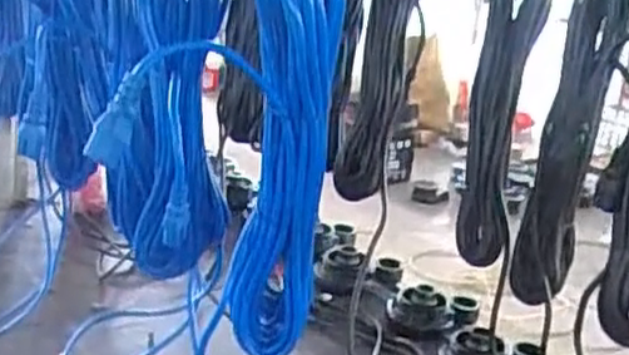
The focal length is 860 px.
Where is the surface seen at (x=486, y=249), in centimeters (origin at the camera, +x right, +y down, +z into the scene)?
(20.0, 8.3, 100.3)

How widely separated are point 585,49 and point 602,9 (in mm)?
44

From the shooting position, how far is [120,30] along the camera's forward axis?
897 mm

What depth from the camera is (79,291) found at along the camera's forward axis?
4.880 ft

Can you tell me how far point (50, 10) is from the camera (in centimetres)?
99.6

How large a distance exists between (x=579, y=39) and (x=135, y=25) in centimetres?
45.4

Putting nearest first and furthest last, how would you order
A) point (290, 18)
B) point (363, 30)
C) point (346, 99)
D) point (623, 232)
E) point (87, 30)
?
point (290, 18), point (623, 232), point (87, 30), point (363, 30), point (346, 99)

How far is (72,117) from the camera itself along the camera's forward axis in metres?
1.082

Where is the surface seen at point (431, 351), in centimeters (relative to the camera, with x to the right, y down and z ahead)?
(18.8, 28.0, 138.6)

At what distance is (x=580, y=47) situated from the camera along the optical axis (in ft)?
2.908

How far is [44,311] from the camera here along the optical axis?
1421 millimetres

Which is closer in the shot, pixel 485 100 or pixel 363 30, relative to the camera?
pixel 485 100

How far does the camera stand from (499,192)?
3.255 ft

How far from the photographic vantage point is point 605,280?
2.744ft

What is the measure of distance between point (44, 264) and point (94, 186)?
0.725 ft

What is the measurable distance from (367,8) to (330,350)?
0.580 meters

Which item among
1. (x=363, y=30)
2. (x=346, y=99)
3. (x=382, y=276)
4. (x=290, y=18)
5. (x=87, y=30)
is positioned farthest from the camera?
(x=382, y=276)

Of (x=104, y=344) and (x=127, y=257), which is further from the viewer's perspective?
(x=127, y=257)

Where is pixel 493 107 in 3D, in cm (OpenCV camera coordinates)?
(20.0, -7.9, 96.8)

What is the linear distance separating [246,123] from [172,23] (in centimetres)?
46.7

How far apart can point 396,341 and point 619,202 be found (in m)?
0.650

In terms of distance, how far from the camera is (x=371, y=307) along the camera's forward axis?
1504 mm

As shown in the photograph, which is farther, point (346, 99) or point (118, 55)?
point (346, 99)
